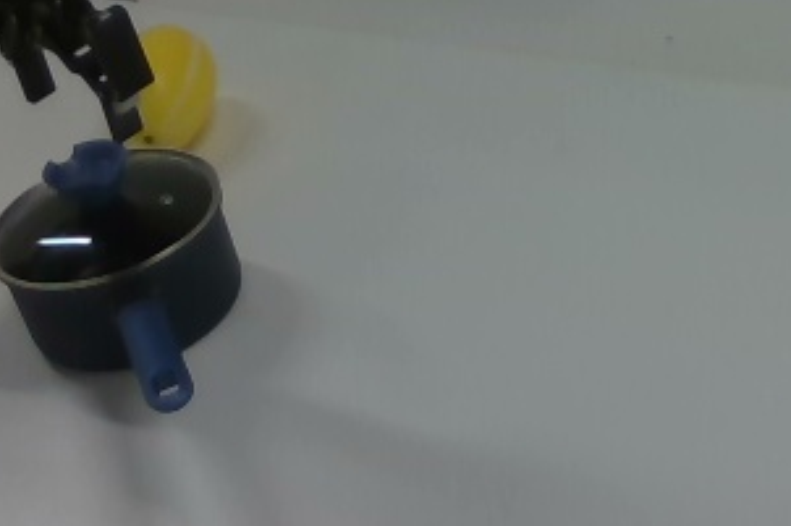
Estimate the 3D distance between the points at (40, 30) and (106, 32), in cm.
5.3
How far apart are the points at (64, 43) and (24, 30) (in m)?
0.04
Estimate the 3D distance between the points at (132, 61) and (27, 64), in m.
0.12
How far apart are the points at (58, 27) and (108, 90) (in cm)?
5.1
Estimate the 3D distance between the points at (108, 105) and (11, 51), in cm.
9.2
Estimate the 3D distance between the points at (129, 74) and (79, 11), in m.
0.05
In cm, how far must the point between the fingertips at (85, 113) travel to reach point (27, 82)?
4.8
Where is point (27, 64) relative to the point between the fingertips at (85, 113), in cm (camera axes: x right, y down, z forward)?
-4.1, -3.5, 0.0
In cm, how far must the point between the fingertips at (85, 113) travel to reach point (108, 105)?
5.9
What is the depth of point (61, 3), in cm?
102.7
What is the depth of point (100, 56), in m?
1.03
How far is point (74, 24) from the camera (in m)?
1.03
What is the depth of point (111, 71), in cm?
103.3
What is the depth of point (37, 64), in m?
1.12
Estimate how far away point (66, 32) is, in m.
1.04
